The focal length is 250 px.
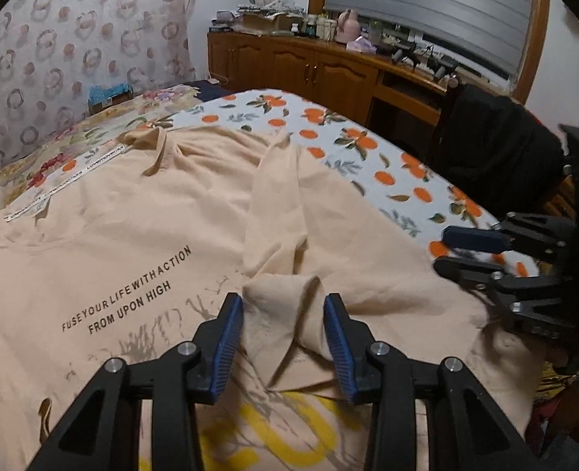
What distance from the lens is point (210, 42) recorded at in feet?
5.20

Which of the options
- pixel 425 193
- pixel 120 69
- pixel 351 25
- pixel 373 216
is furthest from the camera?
pixel 120 69

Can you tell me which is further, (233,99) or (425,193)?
(233,99)

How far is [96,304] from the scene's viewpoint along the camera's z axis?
0.398 ft

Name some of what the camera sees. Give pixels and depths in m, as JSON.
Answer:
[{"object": "wooden cabinet", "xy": [307, 69], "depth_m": 1.200}, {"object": "orange-print sheet", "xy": [368, 155], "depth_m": 0.253}]

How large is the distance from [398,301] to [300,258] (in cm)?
6.4

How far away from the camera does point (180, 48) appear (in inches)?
56.46

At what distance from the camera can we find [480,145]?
49.2 cm

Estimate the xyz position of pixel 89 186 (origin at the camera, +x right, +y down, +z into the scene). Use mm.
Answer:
(-192, -47, 184)

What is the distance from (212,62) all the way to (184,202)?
7.180 ft

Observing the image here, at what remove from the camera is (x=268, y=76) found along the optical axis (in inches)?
56.02

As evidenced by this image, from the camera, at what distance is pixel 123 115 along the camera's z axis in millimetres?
872

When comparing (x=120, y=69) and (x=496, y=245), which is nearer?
(x=496, y=245)

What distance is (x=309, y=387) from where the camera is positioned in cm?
10.9

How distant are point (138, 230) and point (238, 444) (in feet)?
0.49

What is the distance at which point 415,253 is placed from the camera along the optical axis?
0.575 ft

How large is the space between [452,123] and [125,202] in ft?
2.42

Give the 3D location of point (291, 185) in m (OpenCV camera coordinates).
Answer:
(0.002, -0.038, 0.192)
